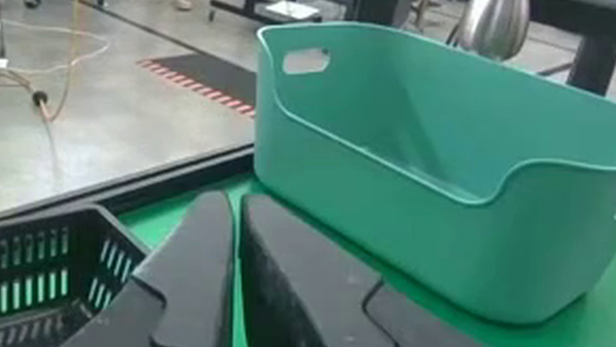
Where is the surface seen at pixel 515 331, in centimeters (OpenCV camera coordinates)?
(12.1, 9.3, 45.4)

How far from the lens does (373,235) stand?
0.482 metres

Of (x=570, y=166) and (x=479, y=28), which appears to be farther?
(x=479, y=28)

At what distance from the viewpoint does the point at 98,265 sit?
35.3 cm

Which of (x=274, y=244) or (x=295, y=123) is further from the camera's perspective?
(x=295, y=123)

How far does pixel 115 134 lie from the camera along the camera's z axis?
2649 mm

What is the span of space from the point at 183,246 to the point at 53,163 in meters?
2.395

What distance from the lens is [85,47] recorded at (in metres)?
3.546

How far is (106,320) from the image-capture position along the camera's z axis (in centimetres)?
6.5

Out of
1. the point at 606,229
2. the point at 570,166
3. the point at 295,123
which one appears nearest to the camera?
the point at 570,166

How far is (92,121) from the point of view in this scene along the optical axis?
270.7cm

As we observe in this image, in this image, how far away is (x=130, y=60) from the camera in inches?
138.26

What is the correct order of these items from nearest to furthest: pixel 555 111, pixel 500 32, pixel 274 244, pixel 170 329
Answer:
pixel 170 329 < pixel 274 244 < pixel 555 111 < pixel 500 32

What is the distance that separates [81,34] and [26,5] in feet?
1.956

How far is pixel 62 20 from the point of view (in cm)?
390.3

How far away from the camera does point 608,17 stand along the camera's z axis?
1067 mm

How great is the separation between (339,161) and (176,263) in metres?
0.402

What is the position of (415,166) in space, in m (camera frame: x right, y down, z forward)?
(0.091, -0.008, 0.638)

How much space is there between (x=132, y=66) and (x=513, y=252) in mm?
3249

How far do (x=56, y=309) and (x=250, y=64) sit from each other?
354.2cm

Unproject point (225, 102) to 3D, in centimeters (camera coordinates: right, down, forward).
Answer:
(-39.6, -33.5, 322.7)

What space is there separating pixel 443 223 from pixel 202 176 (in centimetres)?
18.6

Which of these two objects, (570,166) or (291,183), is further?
(291,183)
